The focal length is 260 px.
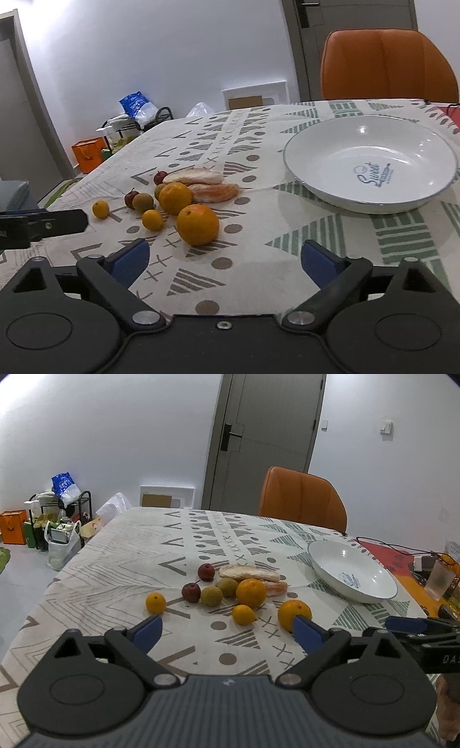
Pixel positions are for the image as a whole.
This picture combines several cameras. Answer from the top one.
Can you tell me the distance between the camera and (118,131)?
2.037 meters

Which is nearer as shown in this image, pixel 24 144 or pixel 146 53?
pixel 146 53

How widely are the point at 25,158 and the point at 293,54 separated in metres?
2.609

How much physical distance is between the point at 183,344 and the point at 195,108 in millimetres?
1829

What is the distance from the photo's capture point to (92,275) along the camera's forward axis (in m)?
0.073

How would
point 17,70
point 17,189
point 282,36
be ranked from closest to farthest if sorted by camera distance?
point 17,189
point 282,36
point 17,70

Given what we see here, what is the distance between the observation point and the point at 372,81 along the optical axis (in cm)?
67.0

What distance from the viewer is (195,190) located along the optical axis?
1.020ft

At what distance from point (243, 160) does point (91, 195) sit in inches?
10.31

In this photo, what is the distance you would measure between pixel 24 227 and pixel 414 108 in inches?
23.01

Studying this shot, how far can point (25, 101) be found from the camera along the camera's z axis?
2009 millimetres

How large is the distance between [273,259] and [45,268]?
0.181 meters

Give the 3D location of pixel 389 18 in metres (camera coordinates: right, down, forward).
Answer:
(1.008, -1.042, 1.176)

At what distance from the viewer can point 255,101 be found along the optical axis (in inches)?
68.67

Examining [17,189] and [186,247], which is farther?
[17,189]

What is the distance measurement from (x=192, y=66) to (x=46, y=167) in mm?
1921

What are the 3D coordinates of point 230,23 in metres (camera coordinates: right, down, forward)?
(0.002, -1.075, 1.513)

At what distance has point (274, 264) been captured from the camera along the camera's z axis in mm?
213

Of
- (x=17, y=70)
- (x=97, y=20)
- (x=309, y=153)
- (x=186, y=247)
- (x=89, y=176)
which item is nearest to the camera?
(x=186, y=247)

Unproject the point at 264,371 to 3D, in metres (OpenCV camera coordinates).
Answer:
(0.007, 0.035, 0.041)

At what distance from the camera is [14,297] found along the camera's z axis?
0.051 meters

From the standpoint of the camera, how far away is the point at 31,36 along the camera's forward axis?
1.801 meters

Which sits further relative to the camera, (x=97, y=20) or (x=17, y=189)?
(x=97, y=20)
